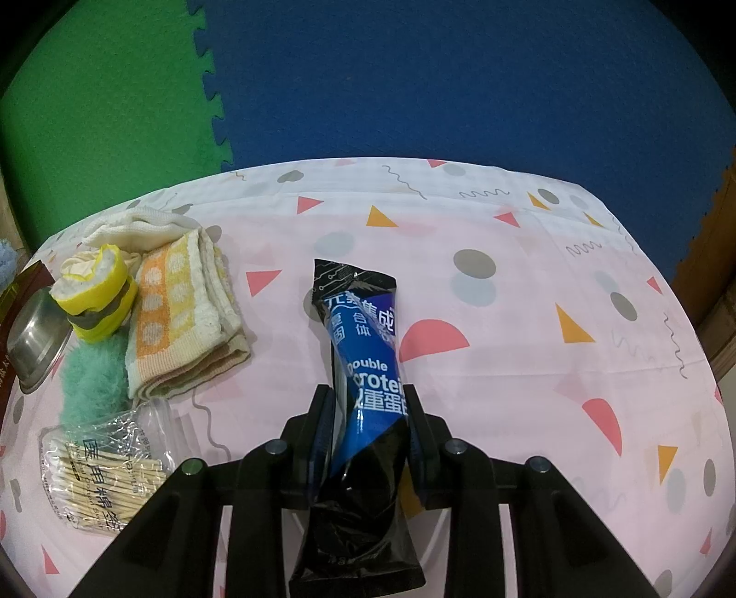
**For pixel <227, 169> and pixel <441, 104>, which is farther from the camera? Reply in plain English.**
Farther: pixel <227, 169>

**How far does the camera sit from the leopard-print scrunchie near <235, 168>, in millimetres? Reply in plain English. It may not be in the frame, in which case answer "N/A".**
N/A

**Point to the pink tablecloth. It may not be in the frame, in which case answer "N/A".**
<529, 285>

